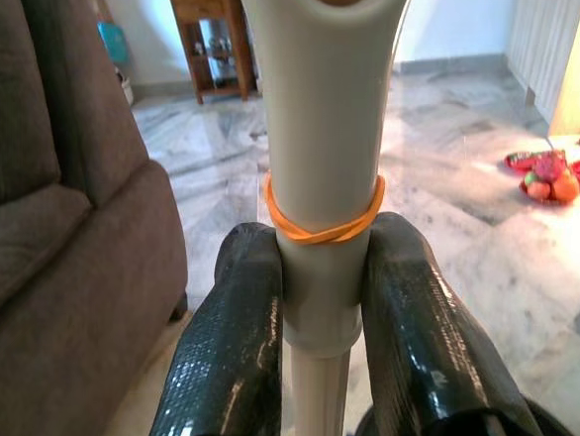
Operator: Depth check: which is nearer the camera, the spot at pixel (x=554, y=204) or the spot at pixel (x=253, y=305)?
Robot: The spot at pixel (x=253, y=305).
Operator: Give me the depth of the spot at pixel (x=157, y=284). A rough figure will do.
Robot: About 88 cm.
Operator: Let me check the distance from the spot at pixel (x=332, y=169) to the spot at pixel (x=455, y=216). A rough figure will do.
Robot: About 132 cm.
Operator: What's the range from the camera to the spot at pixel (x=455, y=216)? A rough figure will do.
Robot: About 128 cm.
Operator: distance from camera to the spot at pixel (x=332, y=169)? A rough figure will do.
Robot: About 7 cm.
